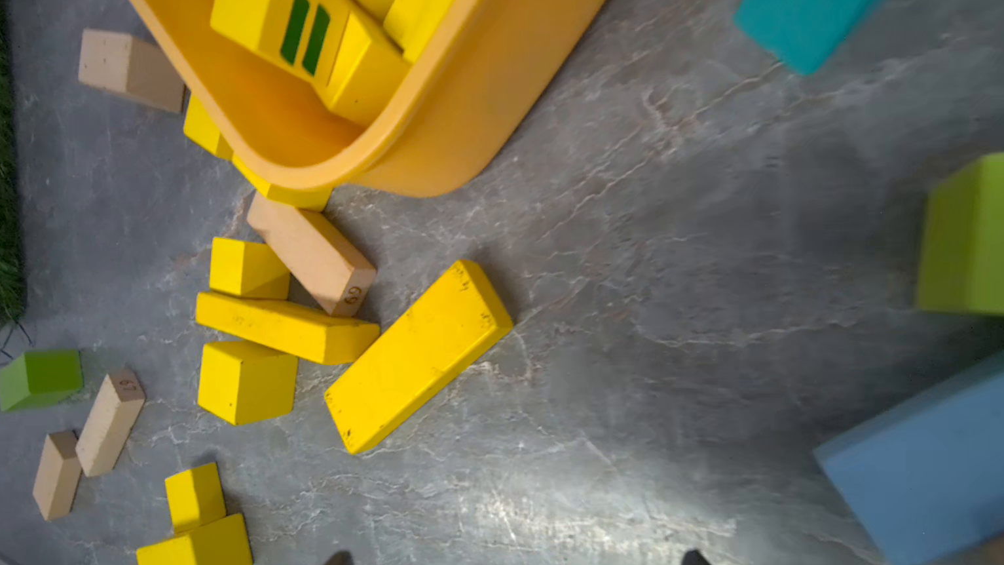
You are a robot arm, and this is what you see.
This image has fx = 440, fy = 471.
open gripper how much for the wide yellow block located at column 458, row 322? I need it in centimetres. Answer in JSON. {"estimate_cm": 3.1}
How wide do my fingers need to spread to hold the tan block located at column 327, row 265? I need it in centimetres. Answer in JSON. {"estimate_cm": 2.8}
